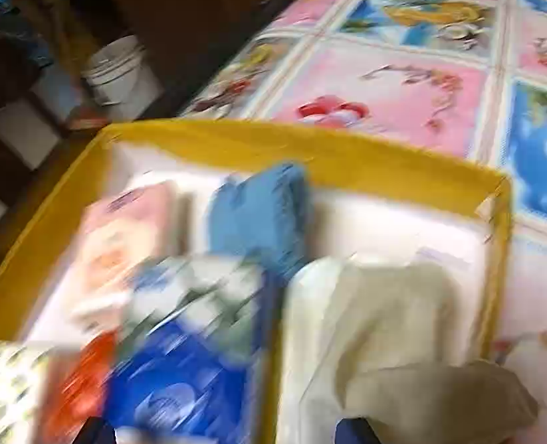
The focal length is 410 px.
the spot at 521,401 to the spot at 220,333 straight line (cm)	10
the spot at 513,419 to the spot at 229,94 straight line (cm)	27
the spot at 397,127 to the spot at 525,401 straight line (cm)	17
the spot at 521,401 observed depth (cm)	10
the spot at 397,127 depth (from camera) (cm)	23
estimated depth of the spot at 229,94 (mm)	295
